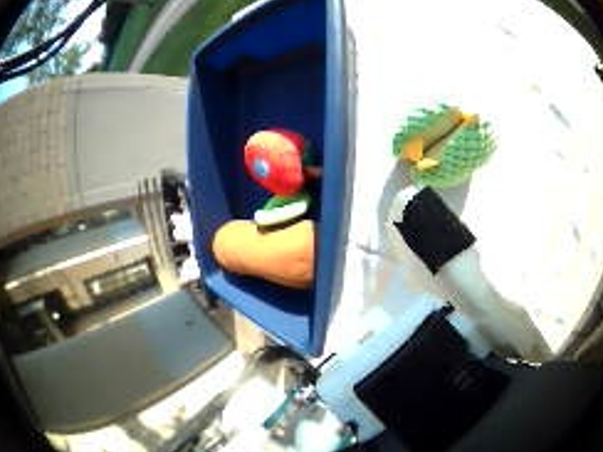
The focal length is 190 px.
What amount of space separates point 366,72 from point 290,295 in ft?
1.044

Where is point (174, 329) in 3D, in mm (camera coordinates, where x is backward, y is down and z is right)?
(-2823, 1981, -2341)

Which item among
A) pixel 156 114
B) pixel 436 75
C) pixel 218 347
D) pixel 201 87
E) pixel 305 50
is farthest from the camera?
pixel 218 347

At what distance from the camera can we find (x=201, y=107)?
0.224m

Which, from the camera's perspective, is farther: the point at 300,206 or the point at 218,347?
the point at 218,347

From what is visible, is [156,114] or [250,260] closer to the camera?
[250,260]

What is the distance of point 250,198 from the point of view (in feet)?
1.013

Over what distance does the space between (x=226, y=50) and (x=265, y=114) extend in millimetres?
114

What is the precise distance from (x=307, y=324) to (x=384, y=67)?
323 millimetres

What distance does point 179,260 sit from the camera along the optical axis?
0.836 m

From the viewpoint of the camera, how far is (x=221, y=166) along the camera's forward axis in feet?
0.923

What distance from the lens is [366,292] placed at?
24.1cm

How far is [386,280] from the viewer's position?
0.724 feet

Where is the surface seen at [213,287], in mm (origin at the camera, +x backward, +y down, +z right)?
(-292, 106, -146)

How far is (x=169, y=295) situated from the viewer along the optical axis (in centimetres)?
350.2

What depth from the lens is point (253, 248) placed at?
0.222 m

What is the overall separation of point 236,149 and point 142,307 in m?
4.650

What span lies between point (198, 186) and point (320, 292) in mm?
232

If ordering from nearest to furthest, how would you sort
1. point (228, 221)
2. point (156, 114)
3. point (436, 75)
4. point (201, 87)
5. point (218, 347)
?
point (436, 75) → point (201, 87) → point (228, 221) → point (156, 114) → point (218, 347)

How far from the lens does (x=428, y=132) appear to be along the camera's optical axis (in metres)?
0.117

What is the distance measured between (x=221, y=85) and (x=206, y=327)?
12.773ft

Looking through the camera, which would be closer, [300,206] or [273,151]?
[273,151]

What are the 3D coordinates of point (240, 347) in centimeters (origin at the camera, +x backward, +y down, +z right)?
(-272.0, 200.9, -98.4)
